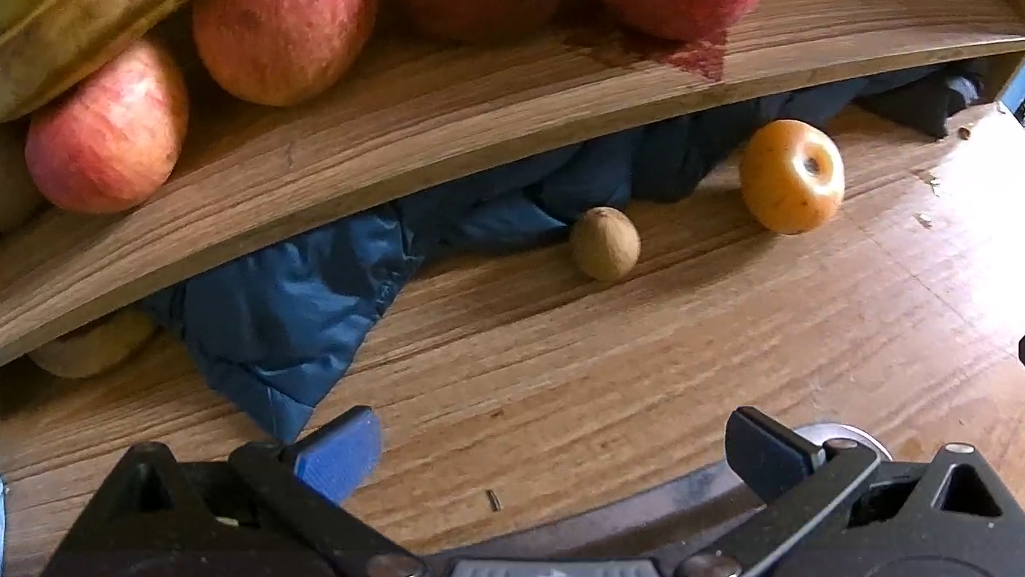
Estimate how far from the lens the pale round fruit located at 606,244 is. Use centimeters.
19.6 cm
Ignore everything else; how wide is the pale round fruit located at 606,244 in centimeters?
2.7 cm
